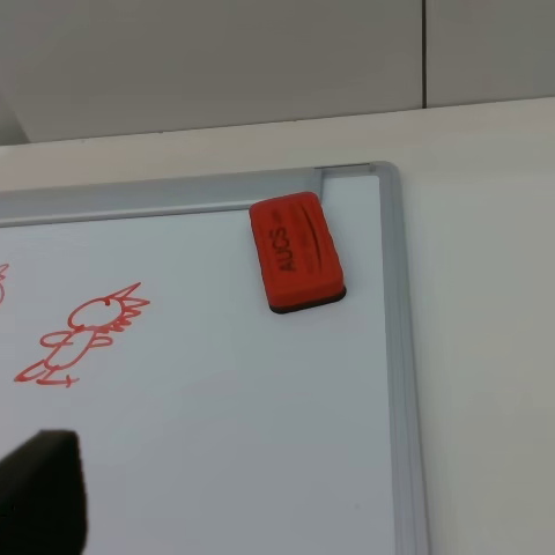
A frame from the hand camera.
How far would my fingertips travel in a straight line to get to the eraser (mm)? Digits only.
393

